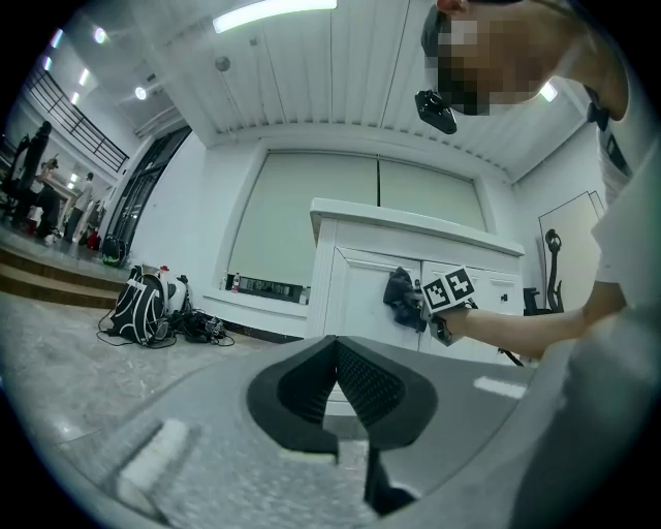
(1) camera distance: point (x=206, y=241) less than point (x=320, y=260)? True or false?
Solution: False.
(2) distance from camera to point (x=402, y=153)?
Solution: Approximately 1.86 meters.
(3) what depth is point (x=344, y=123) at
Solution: Approximately 1.79 meters.
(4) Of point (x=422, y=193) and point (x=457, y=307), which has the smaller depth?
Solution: Point (x=457, y=307).
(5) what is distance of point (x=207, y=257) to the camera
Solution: Approximately 1.48 meters.
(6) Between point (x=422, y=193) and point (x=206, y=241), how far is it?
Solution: Approximately 2.79 meters.
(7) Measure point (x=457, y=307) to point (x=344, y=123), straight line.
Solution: Approximately 2.57 meters.
